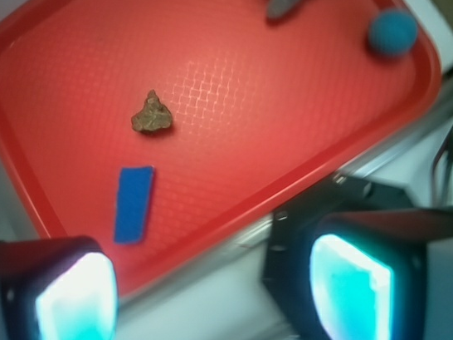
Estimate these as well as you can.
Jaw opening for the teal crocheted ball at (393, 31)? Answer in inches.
1.7 in
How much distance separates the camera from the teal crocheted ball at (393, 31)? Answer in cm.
23.2 cm
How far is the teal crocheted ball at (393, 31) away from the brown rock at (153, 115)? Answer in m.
0.226 m
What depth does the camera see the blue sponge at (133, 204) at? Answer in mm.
252 mm
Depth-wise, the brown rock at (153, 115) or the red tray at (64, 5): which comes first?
the brown rock
